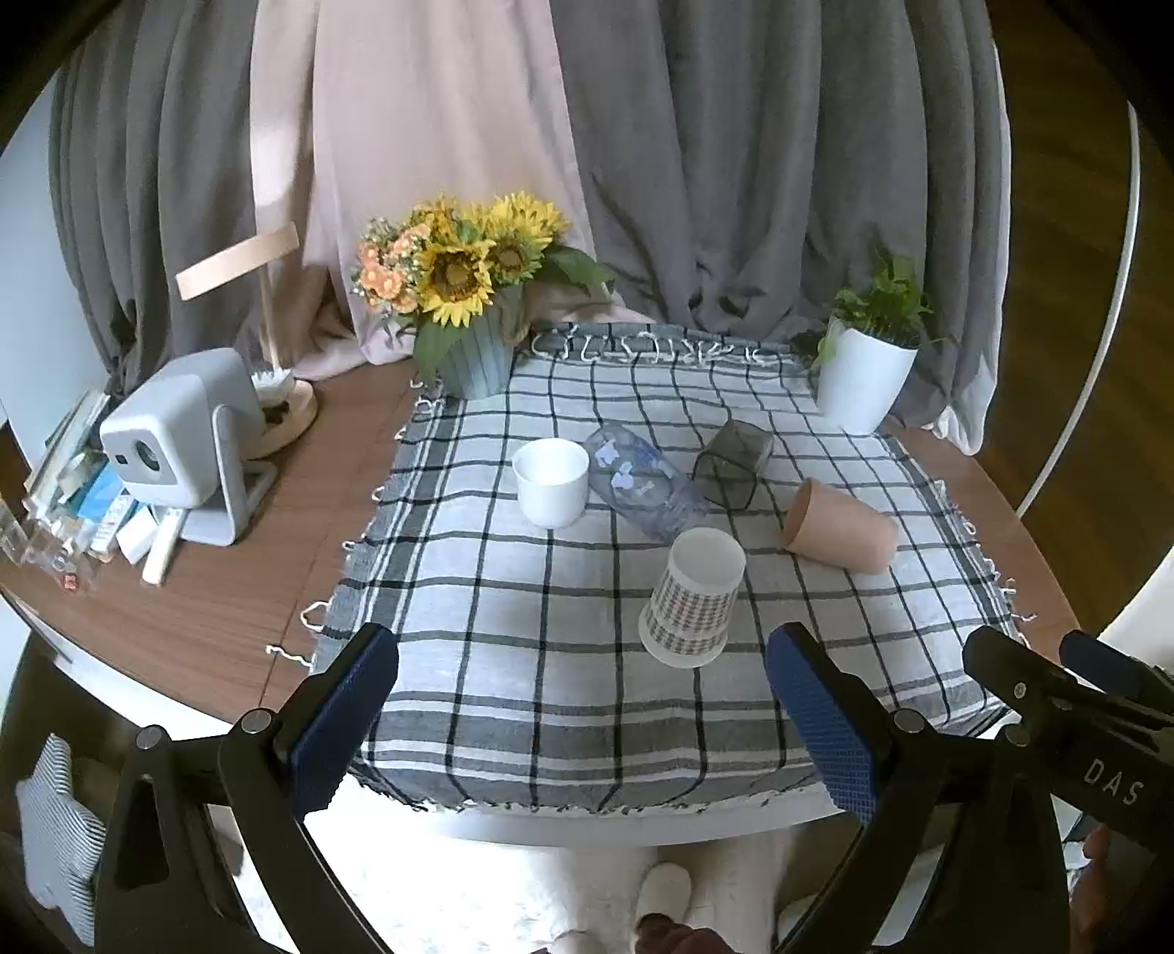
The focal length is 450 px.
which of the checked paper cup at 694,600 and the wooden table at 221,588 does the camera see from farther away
wooden table
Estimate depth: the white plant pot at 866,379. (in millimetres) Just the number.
508
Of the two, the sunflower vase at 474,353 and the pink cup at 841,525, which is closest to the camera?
pink cup
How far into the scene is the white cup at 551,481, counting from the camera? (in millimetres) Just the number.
412
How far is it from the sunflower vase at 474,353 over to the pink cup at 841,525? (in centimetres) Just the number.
46.4
